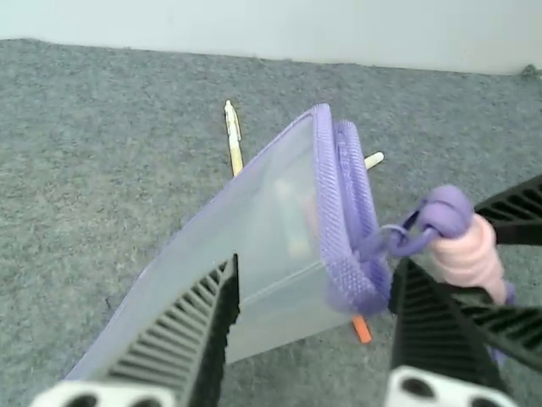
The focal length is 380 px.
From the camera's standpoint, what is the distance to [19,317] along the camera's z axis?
27.5 cm

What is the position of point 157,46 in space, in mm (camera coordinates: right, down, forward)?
(-140, -198, 482)

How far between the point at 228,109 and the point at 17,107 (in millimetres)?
214

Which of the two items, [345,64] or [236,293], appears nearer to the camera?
[236,293]

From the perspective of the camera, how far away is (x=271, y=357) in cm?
30.1

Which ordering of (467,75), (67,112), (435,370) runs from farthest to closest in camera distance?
(467,75), (67,112), (435,370)

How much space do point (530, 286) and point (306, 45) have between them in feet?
1.31

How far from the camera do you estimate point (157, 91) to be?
0.44 m

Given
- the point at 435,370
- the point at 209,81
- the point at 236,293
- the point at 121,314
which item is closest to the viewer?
the point at 435,370

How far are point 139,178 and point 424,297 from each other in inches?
12.50

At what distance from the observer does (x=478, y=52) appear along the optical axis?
0.62 metres

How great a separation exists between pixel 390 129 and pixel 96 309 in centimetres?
40.4

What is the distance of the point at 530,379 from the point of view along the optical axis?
0.34 meters

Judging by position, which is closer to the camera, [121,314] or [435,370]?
[435,370]

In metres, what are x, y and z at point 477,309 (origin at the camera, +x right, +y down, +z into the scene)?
(0.053, 0.027, 0.098)

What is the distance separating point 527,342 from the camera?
0.285 feet

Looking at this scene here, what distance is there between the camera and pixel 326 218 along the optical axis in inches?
5.29

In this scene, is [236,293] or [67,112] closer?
[236,293]

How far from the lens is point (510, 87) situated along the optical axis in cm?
64.7

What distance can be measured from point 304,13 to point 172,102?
209 mm

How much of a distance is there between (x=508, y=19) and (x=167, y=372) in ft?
2.31

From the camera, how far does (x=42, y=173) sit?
34.7 cm

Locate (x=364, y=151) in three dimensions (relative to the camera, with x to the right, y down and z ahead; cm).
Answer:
(11.7, -6.4, 46.9)
